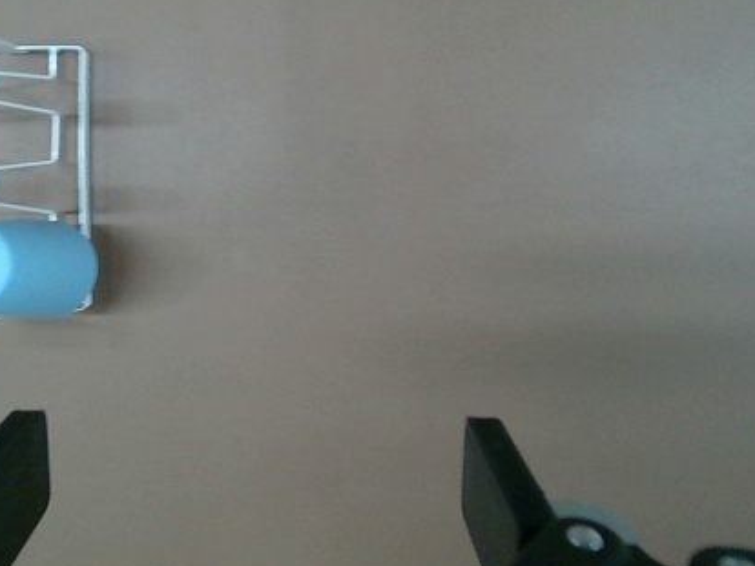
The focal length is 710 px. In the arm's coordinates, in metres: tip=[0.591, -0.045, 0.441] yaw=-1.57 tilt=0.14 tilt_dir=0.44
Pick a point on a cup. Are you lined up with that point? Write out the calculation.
Cup: pixel (19, 269)
Spot straight below the gripper: (321, 282)
Gap right in the image ~ -0.194 m
Gap up in the image ~ 0.023 m
Image right, in the arm's axes = (cos(yaw), sin(yaw)) = (cos(-1.57), sin(-1.57)) = (0.001, -1.000)
Image up, in the arm's axes = (-sin(yaw), cos(yaw)) = (1.000, 0.001)
Move = gap right * image right + gap up * image up = -0.194 * (0.001, -1.000) + 0.023 * (1.000, 0.001) = (0.023, 0.194) m
New position = tip + move = (0.591, -0.045) + (0.023, 0.194) = (0.614, 0.149) m
Distance to move = sqrt(0.023**2 + 0.194**2) = 0.195 m
Lined up (within 0.02 m)? 0.195 >= 0.02, so no
